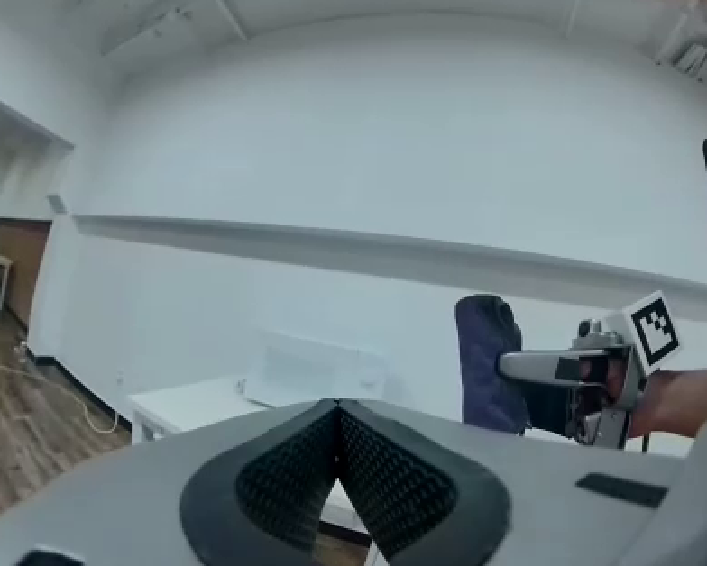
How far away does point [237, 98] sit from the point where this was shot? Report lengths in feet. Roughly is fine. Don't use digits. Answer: Five feet.
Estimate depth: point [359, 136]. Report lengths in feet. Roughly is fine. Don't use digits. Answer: Four feet.
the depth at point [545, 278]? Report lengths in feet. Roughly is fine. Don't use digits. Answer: Four feet.
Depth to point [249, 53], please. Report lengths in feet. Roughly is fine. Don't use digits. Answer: Five feet.
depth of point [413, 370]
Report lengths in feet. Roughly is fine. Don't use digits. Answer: Four feet.
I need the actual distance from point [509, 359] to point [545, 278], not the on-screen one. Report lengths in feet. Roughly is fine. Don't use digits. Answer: Four feet.
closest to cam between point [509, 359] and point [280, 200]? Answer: Point [509, 359].
